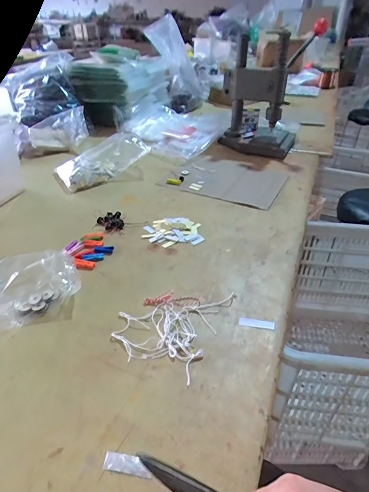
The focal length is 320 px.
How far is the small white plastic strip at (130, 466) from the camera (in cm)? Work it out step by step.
Endpoints: (102, 465), (152, 475)
Real size ~ 4.7 cm
Apparent size = sqrt((152 - 102)**2 + (475 - 465)**2) = 51 px
Depth = focal length * real size / apparent size = 320 * 4.7 / 51 = 29.5 cm
